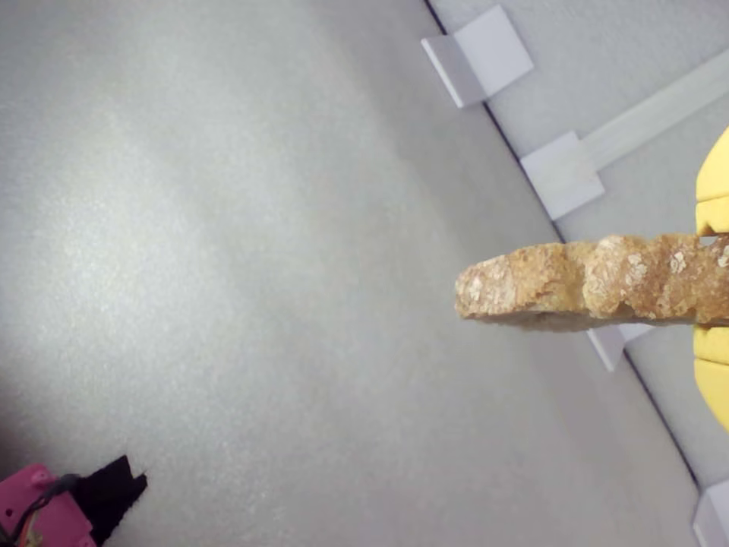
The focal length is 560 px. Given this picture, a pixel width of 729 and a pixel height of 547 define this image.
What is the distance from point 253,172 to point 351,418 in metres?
0.22

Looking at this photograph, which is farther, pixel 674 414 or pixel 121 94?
pixel 674 414

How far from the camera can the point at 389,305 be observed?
49.2 centimetres

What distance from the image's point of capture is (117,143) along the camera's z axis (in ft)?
1.46

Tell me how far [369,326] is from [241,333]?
107 millimetres

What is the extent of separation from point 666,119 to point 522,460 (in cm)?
40.5

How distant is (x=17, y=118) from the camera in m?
0.42

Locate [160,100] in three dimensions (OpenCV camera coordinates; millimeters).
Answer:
(-163, -138, 466)

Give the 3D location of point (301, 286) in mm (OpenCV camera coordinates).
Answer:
(-53, 11, 467)

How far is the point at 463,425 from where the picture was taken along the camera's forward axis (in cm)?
49.2

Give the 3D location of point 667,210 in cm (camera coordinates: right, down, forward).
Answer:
(34.3, -7.1, 62.6)

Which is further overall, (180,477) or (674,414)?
(674,414)

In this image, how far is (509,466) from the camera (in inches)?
19.73

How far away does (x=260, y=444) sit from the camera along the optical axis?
42.5cm

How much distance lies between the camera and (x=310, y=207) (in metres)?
0.49

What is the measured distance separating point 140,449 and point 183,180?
0.20 m

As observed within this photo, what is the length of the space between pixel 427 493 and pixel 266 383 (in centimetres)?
16.4

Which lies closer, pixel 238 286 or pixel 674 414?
pixel 238 286

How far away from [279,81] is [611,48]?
1.216 ft

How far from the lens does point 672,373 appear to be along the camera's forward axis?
0.64 metres

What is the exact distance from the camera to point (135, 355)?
41.2 centimetres
